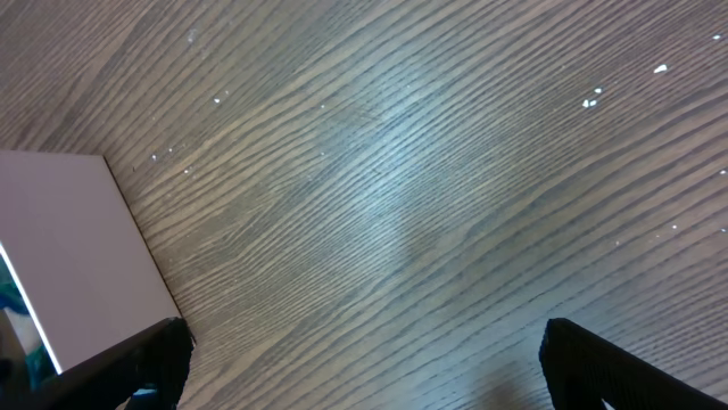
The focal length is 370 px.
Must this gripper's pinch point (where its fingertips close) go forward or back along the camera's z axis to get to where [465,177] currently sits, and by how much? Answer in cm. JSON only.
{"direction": "forward", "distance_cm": 15.9}

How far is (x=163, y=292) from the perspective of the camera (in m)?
0.310

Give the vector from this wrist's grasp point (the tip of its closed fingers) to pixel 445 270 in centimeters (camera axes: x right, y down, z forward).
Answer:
(6.0, 1.3, 16.7)

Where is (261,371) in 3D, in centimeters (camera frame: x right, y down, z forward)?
(-8.2, 13.8, 30.3)

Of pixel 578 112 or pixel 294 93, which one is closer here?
pixel 578 112

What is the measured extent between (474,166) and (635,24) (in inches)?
4.99

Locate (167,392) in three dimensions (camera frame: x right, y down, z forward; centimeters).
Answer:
(-4.5, 4.4, 8.6)

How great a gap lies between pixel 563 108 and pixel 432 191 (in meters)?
0.099

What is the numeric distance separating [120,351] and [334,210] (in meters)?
0.208

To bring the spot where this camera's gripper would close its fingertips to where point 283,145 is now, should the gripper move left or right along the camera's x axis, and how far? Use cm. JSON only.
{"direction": "left", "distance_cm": 5.9}

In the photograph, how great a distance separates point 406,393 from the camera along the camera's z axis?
0.275 meters

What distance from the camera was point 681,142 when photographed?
222mm

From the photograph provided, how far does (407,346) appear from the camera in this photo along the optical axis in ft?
0.893

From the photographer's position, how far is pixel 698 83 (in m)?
0.218

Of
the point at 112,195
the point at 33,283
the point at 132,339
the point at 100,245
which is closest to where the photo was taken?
the point at 132,339

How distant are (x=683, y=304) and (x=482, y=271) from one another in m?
0.121

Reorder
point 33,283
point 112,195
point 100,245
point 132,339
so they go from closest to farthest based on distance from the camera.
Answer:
1. point 132,339
2. point 33,283
3. point 100,245
4. point 112,195

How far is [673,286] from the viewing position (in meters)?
0.229

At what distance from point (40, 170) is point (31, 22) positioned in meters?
0.170

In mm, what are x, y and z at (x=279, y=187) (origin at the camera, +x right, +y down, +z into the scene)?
(-63, -13, 287)

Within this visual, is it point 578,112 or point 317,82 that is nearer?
point 578,112

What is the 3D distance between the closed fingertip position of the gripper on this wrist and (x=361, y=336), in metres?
0.197

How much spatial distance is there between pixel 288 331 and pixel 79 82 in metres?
0.286

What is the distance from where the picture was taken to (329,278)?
0.283m

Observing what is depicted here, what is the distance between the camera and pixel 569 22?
23.2cm

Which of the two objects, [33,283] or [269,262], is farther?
[269,262]

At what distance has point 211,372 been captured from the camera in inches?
12.37
